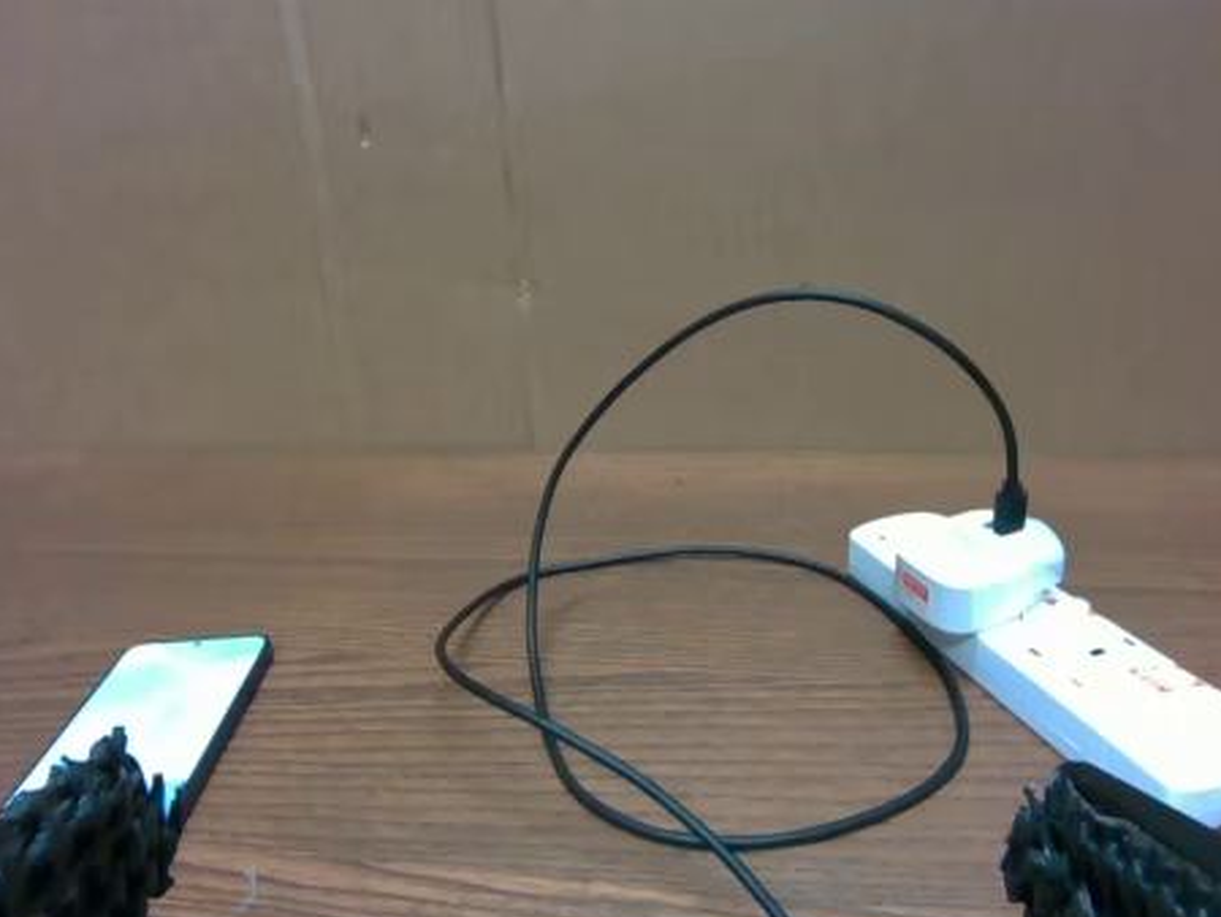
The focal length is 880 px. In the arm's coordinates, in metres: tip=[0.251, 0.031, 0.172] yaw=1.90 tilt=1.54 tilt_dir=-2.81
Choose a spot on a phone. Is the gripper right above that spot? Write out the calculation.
Phone: at (177, 687)
Spot straight below the gripper: below the picture
Gap right in the picture: about -0.215 m
Gap up in the picture: about 0.254 m
Picture right, in the arm's axes = (cos(yaw), sin(yaw)) = (cos(1.90), sin(1.90)) = (-0.323, 0.946)
Picture up, in the arm's axes = (-sin(yaw), cos(yaw)) = (-0.946, -0.323)
Move = gap right * picture right + gap up * picture up = -0.215 * (-0.323, 0.946) + 0.254 * (-0.946, -0.323) = (-0.171, -0.285) m
New position = tip + move = (0.251, 0.031) + (-0.171, -0.285) = (0.080, -0.254) m
Distance to move = sqrt((-0.171)^2 + (-0.285)^2) = 0.332 m
Lined up (within 0.02 m)? 0.332 >= 0.02, so no
